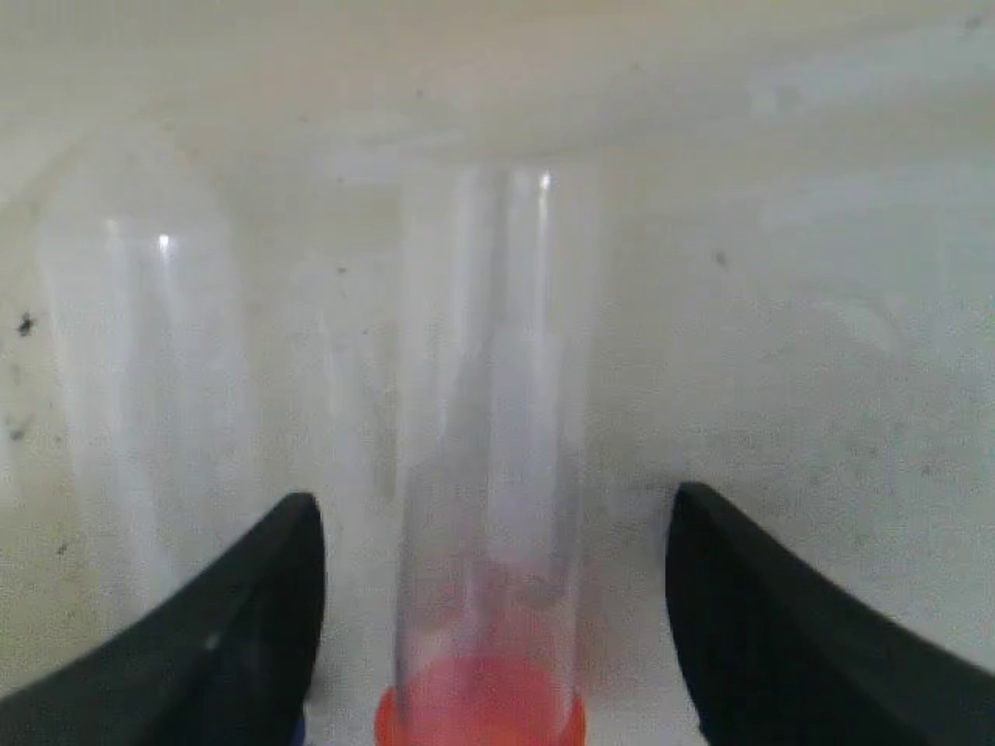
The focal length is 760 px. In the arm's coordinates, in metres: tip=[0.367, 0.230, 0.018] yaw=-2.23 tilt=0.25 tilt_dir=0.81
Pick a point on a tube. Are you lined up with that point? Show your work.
Tube: at (490, 390)
Spot straight below the gripper: (502, 518)
Gap right in the image ~ -0.003 m
Gap up in the image ~ 0.022 m
Image right, in the arm's axes = (cos(yaw), sin(yaw)) = (cos(-2.23), sin(-2.23)) = (-0.612, -0.790)
Image up, in the arm's axes = (-sin(yaw), cos(yaw)) = (0.790, -0.612)
Move = gap right * image right + gap up * image up = -0.003 * (-0.612, -0.790) + 0.022 * (0.790, -0.612) = (0.019, -0.011) m
New position = tip + move = (0.367, 0.230) + (0.019, -0.011) = (0.386, 0.219) m
Length of the move = sqrt(0.019**2 + (-0.011)**2) = 0.022 m
Lined up (within 0.02 m)? 0.022 >= 0.02, so no
